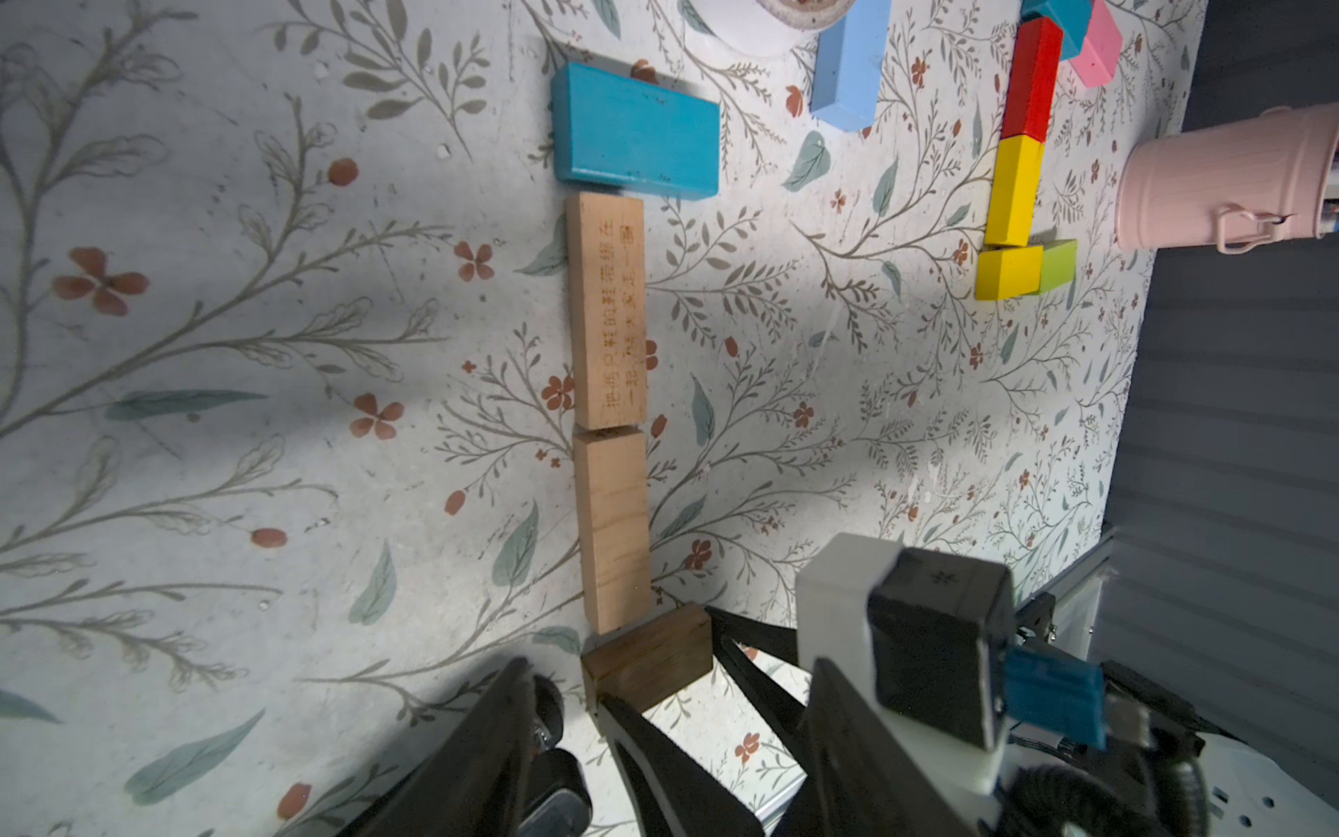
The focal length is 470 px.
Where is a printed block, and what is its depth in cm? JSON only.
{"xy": [607, 312], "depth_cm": 16.2}
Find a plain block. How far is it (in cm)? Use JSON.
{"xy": [614, 531], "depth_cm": 18.0}
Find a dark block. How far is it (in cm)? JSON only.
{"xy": [645, 664], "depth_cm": 19.6}
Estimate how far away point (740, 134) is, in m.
0.193
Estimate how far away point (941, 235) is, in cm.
28.5
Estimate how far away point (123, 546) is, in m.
0.117
